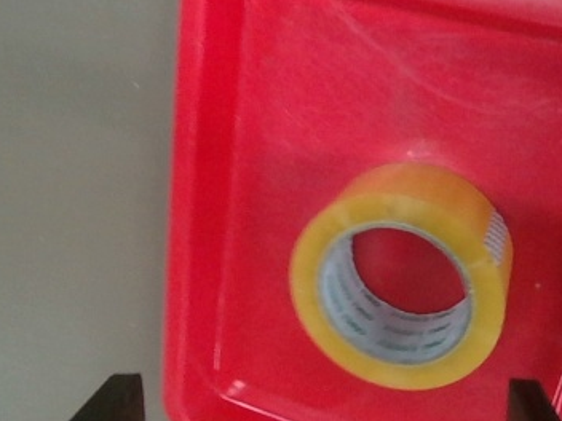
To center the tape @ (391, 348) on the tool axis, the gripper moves 0.02 meters to the right and 0.06 meters down.
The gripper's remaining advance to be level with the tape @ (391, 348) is 0.16 meters.
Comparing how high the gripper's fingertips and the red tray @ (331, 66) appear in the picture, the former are lower.
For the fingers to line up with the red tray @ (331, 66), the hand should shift 0.01 meters to the left.
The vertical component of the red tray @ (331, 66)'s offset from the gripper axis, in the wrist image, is 0.09 meters up.
